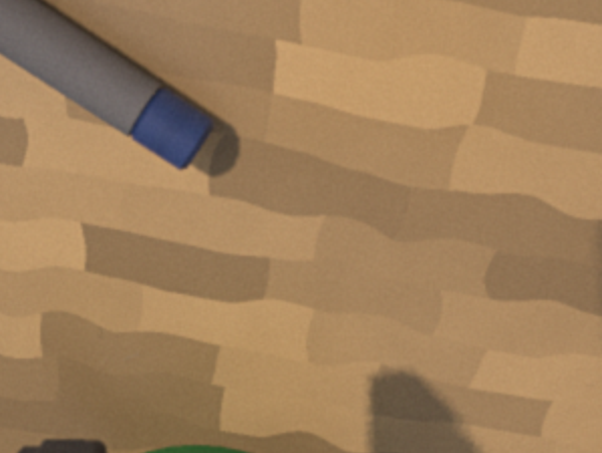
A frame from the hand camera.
Estimate how far from the lens the spot at pixel x=357, y=69 is. Report lengths in m.
0.147
how far between the spot at pixel x=367, y=282 and the spot at pixel x=178, y=296
Report lengths in m.
0.043
the depth at the spot at pixel x=178, y=296? Report lengths in m.
0.173
Not the pixel distance, the real one: how far is the spot at pixel x=162, y=226 from the spot at pixel x=419, y=290? Report lengths in m.
0.058
Give the depth of the spot at pixel x=117, y=234 relative to the camera. Report lengths in m.
0.168
0.3 metres: is the spot at pixel x=419, y=290 farther than that from the camera? Write 1 for yes and 0 for no.
0
How far into the scene is the spot at pixel x=162, y=226, counting from the camera? Report lengths in m.
0.166
